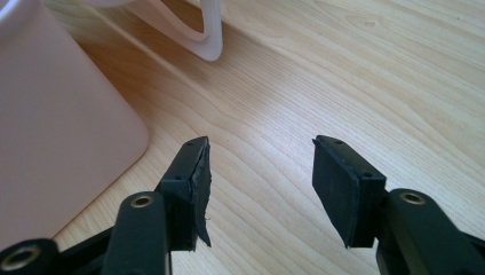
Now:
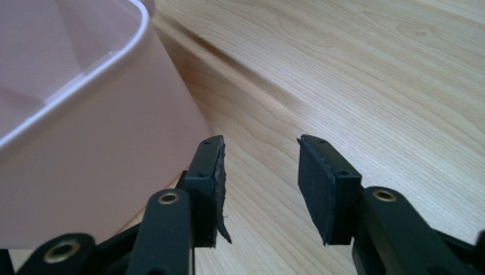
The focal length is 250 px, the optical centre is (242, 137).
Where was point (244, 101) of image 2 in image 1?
[188, 96]
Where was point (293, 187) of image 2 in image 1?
[240, 189]
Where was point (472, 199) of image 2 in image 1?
hidden
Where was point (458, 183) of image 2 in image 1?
[405, 176]
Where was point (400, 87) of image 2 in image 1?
[350, 78]
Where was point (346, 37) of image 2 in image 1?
[296, 26]
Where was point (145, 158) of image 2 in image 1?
[58, 166]
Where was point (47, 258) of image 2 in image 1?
on the gripper
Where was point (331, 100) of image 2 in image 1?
[280, 93]
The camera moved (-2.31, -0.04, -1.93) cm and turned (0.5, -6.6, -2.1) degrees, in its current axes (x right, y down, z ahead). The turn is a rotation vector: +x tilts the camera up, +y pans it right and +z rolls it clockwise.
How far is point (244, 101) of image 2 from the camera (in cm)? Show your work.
In image 1: (188, 96)
Lens distortion: small
Corrected for the turn = (188, 96) rotated by (-0.5, 6.6, 2.1) degrees = (219, 98)
Disparity in x = 219 - 244 = -25 px
Pixels from centre = 219 - 242 = -23 px
Depth = (focal length * move right - pixels from centre * move ahead) / disparity = (250 * (-2.31) - (-23) * (-1.93)) / (-25) = (-577.5 - 44.39) / (-25) = -621.89 / (-25) = 24.9 cm
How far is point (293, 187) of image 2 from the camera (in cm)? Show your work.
In image 1: (240, 189)
Lens distortion: small
Corrected for the turn = (240, 189) rotated by (-0.5, 6.6, 2.1) degrees = (267, 192)
Disparity in x = 267 - 293 = -26 px
Pixels from centre = 267 - 242 = 25 px
Depth = (focal length * move right - pixels from centre * move ahead) / disparity = (250 * (-2.31) - 25 * (-1.93)) / (-26) = (-577.5 - (-48.25)) / (-26) = -529.25 / (-26) = 20.4 cm
